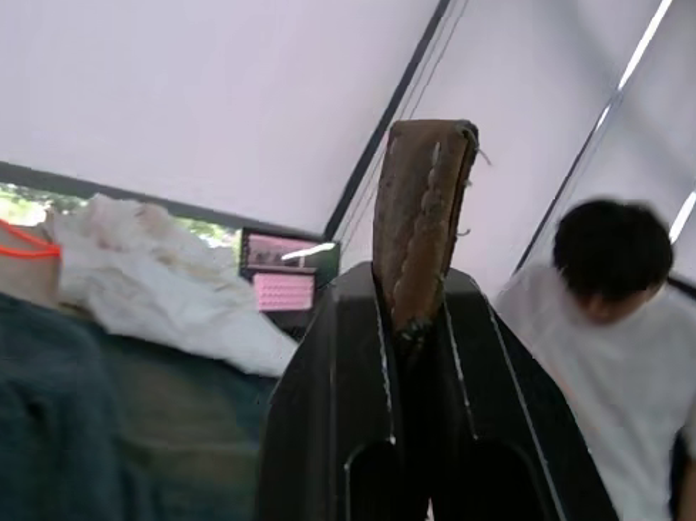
- How far is the braided belt from me, looking through this camera? Roughly is fine.
- about 72 millimetres
- What would a ruler say the braided belt is, lengthwise? Roughly is fine.
- about 27 millimetres
